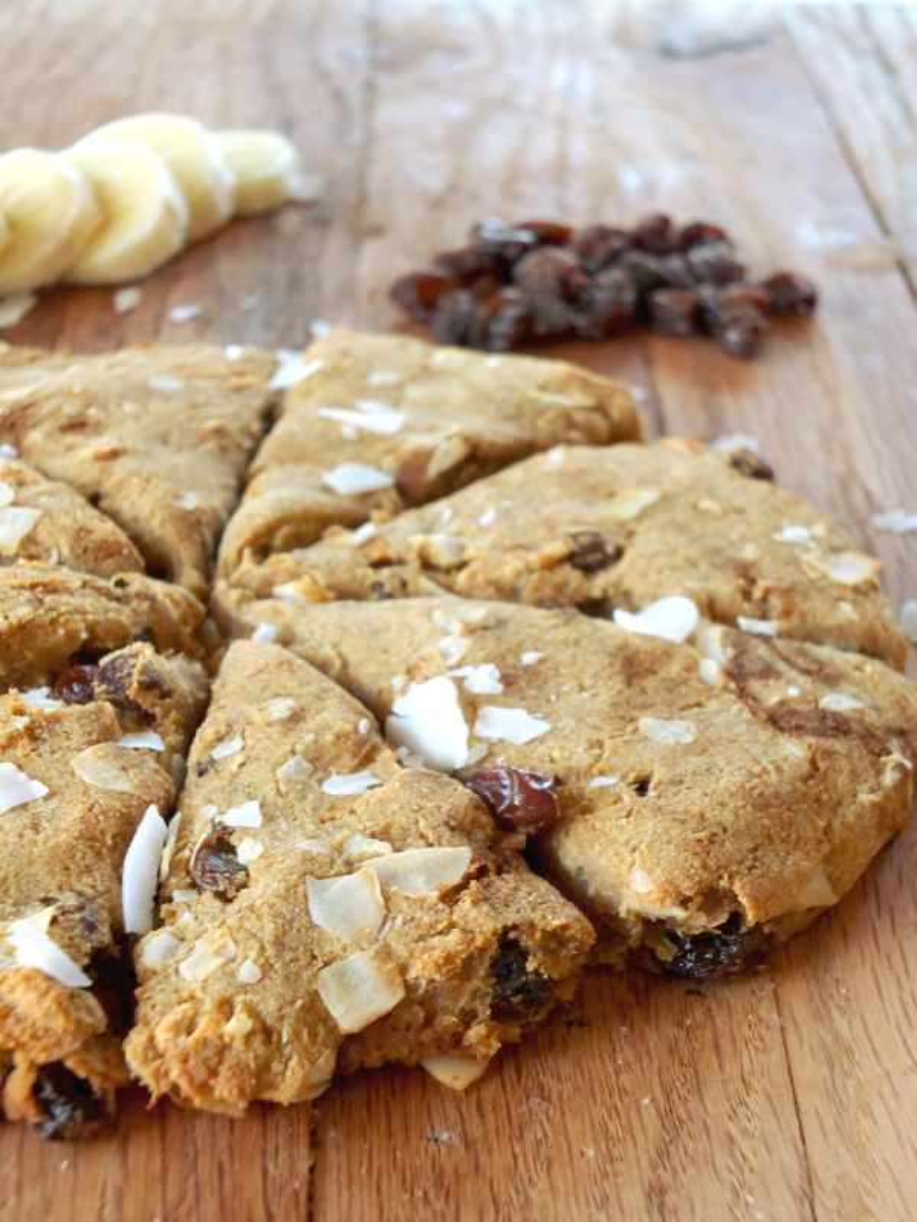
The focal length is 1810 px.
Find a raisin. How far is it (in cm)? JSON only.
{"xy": [717, 952], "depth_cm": 22.7}
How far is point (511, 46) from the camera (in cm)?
46.5
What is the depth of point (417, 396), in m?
0.294
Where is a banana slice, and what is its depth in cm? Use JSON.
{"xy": [182, 164], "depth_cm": 36.7}
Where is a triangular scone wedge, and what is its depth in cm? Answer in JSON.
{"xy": [612, 546], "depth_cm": 26.5}
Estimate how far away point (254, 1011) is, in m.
0.207
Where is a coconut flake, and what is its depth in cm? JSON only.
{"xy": [142, 872], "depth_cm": 21.8}
